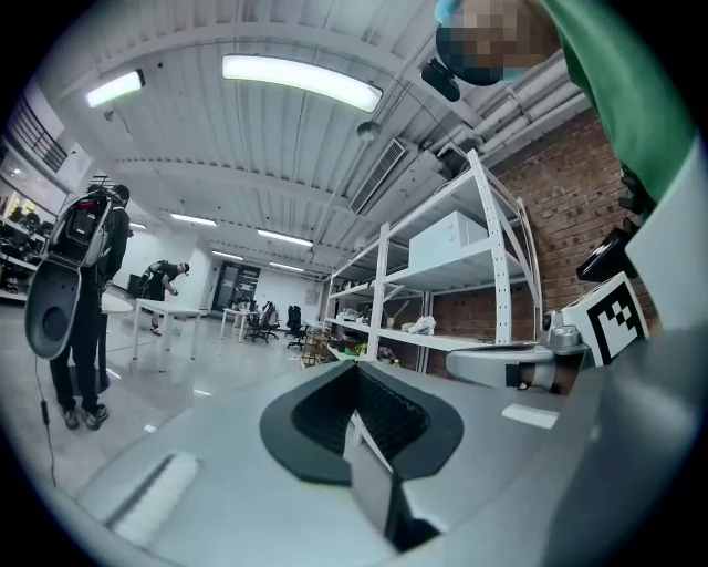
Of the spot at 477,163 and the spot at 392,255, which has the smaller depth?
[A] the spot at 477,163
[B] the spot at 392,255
[A]
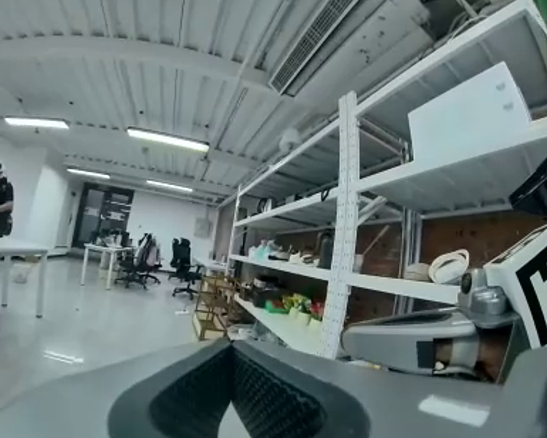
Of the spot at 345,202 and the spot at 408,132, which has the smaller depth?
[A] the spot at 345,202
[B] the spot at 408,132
[A]
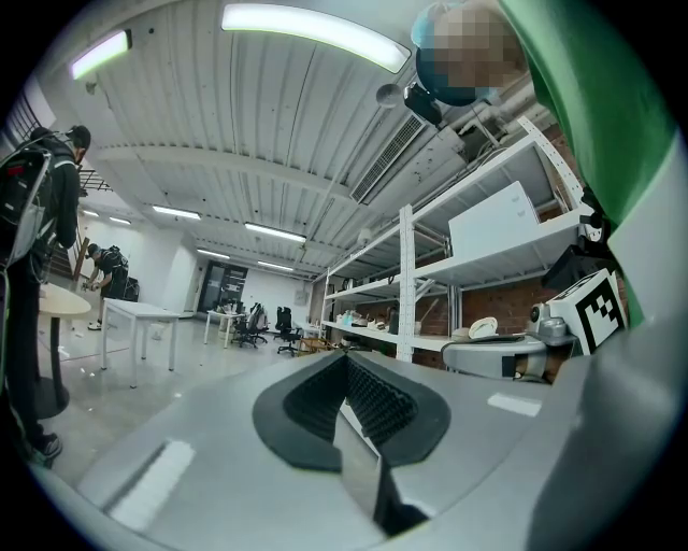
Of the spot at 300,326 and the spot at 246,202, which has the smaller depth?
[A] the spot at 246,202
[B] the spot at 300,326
[A]
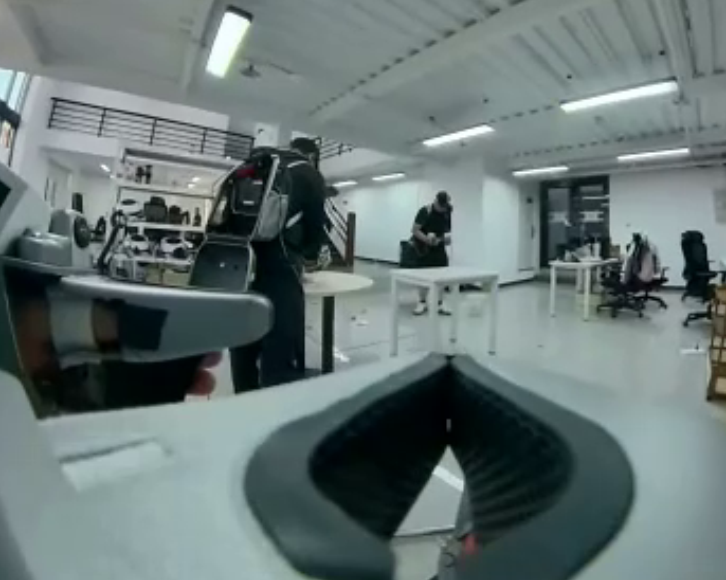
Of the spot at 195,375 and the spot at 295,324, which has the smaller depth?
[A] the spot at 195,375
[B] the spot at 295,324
[A]
